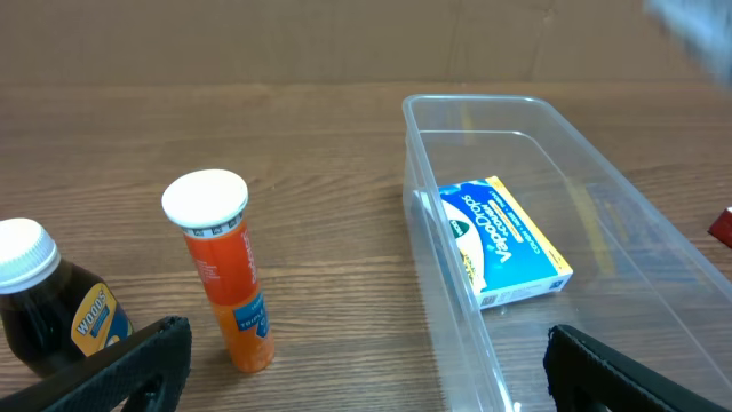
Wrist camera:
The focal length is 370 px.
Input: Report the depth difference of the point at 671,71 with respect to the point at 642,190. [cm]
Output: about 23.3cm
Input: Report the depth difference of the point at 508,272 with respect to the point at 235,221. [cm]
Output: about 10.8cm
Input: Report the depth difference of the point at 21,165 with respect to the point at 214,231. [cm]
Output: about 23.4cm
